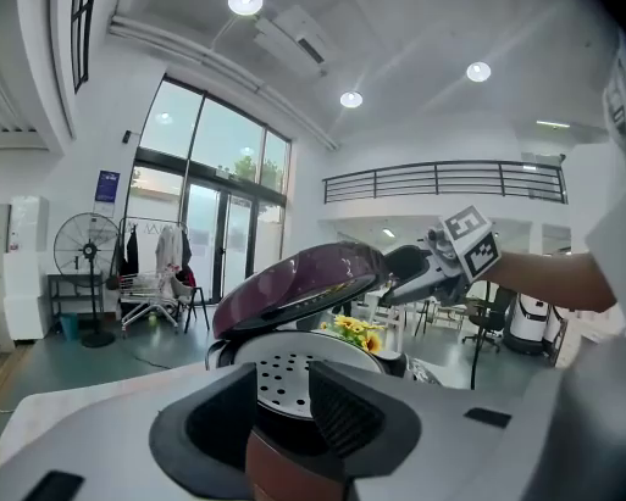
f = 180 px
Question: From this vantage point, how far off is pixel column 387, row 127, in m? A rough figure will do.
Answer: 4.9 meters

Question: Depth reading at pixel column 144, row 291, in m? A rough figure will do.
Answer: 1.9 meters

Question: Camera-to-pixel column 326, row 111 range, in m? A rough figure will do.
Answer: 4.8 meters

Question: How far from the camera would you say pixel column 286, row 129 is, in m? A rough figure will do.
Answer: 4.6 meters

Question: From the camera, how far is pixel column 114, row 252, in m? A rough figure will do.
Answer: 1.7 meters

Question: Depth estimate for pixel column 365, row 143, please. [m] A rough figure will do.
Answer: 5.2 meters

Question: please estimate depth for pixel column 214, row 243
[m] A rough figure will do.
Answer: 3.3 meters

Question: what's the real distance pixel column 365, row 143 to pixel column 144, row 291
[m] A rough figure will do.
Answer: 6.4 meters

